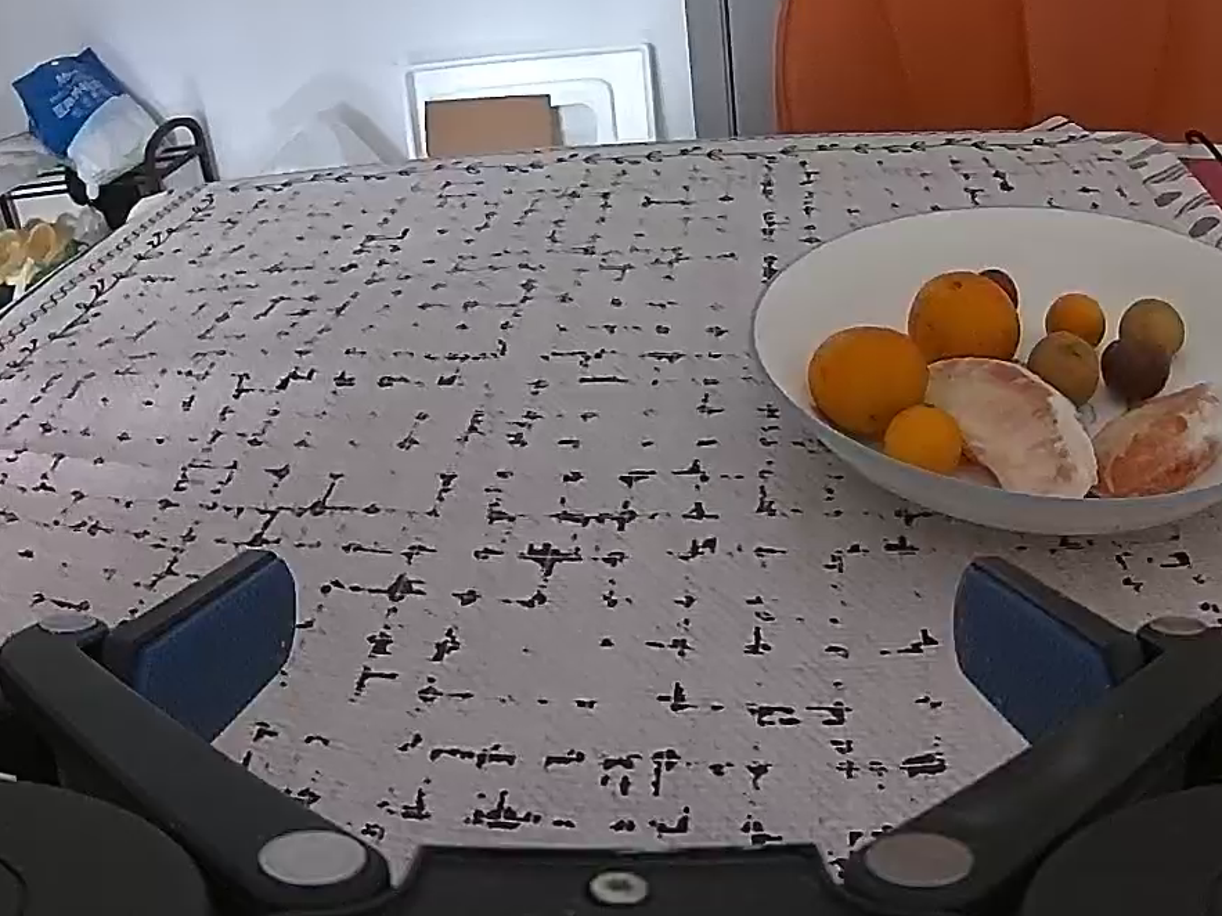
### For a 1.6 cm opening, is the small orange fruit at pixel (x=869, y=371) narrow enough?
Nope

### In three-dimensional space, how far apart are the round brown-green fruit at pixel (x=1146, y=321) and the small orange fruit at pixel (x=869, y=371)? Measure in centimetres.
12.0

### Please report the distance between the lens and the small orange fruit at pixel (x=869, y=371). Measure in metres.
0.325

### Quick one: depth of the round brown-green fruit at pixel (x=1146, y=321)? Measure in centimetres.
35.0

